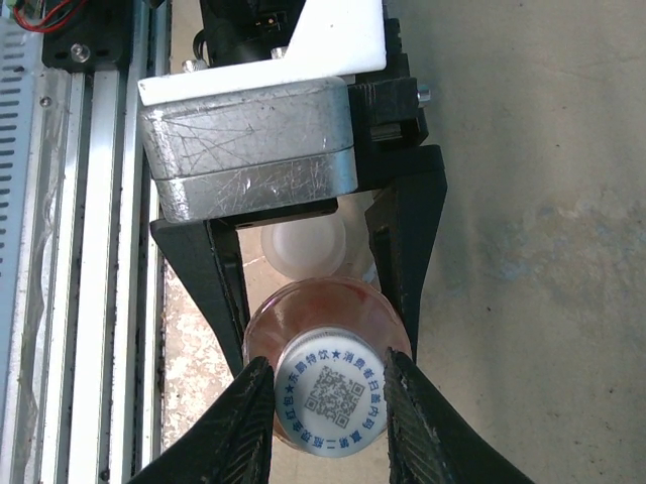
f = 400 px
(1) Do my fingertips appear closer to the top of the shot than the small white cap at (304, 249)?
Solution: no
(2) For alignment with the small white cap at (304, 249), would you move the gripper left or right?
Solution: left
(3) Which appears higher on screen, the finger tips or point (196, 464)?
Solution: the finger tips
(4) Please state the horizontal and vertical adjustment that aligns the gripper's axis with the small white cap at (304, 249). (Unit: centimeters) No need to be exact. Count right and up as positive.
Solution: [-2, -6]
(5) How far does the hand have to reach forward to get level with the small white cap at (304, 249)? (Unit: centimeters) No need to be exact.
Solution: 18
